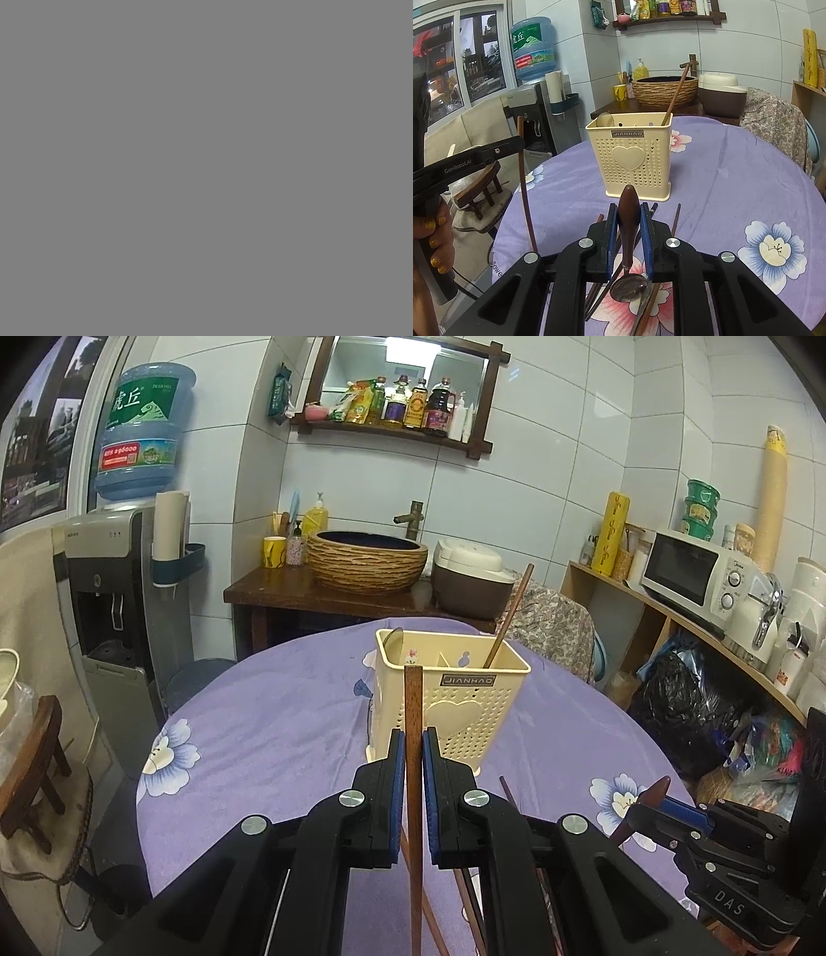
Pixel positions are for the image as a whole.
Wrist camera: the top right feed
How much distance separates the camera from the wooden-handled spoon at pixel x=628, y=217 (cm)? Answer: Its depth is about 11.3cm.
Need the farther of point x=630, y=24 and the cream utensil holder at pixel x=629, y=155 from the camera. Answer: Point x=630, y=24 is more distant.
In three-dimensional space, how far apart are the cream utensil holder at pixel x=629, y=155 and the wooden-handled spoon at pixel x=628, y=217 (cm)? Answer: They're about 19.4cm apart.
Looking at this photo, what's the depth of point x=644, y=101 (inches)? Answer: Approximately 35.2in.
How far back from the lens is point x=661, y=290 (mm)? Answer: I'd say 196mm.
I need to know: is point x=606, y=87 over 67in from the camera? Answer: no
